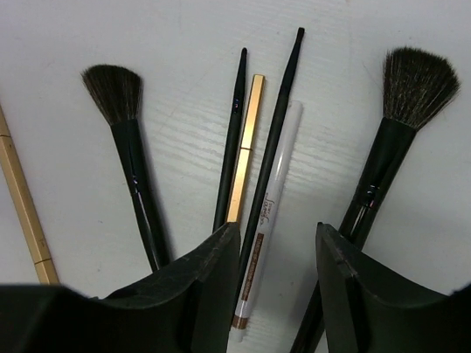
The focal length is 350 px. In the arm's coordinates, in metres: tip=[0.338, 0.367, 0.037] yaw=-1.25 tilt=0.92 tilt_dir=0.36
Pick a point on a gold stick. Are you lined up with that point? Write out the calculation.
Gold stick: at (14, 176)
Spot straight below the gripper: (281, 226)
Offset right in the picture ≈ -0.146 m
Offset up in the picture ≈ 0.027 m
Picture right, in the arm's axes = (cos(yaw), sin(yaw)) = (cos(-1.25), sin(-1.25)) = (0.315, -0.949)
Picture up, in the arm's axes = (-sin(yaw), cos(yaw)) = (0.949, 0.315)
Move = offset right * picture right + offset up * picture up = -0.146 * (0.315, -0.949) + 0.027 * (0.949, 0.315) = (-0.020, 0.147) m
New position = tip + move = (0.338, 0.367) + (-0.020, 0.147) = (0.318, 0.514) m
Distance to move = sqrt((-0.020)^2 + 0.147^2) = 0.148 m
Lined up (within 0.02 m)? 0.148 >= 0.02, so no
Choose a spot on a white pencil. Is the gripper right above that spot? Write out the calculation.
White pencil: at (263, 236)
Spot straight below the gripper: (281, 226)
Offset right in the picture ≈ -0.009 m
Offset up in the picture ≈ -0.005 m
Picture right, in the arm's axes = (cos(yaw), sin(yaw)) = (cos(-1.25), sin(-1.25)) = (0.315, -0.949)
Picture up, in the arm's axes = (-sin(yaw), cos(yaw)) = (0.949, 0.315)
Move = offset right * picture right + offset up * picture up = -0.009 * (0.315, -0.949) + (-0.005) * (0.949, 0.315) = (-0.008, 0.007) m
New position = tip + move = (0.338, 0.367) + (-0.008, 0.007) = (0.330, 0.374) m
Distance to move = sqrt((-0.008)^2 + 0.007^2) = 0.011 m
Lined up (within 0.02 m)? 0.011 < 0.02, so yes
